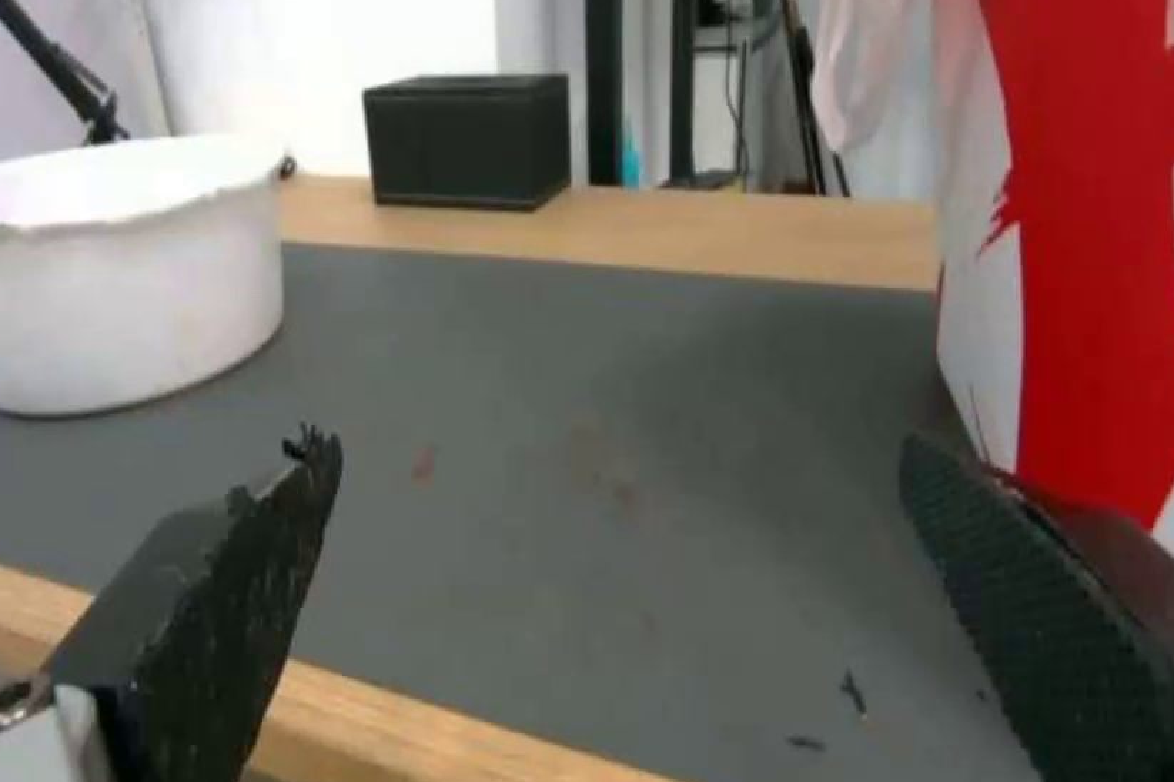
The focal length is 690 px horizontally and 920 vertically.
The longest visible dimension of the black rectangular box at (468, 140) is 22.4 cm.
The camera sees the black rectangular box at (468, 140) at a depth of 73.6 cm.
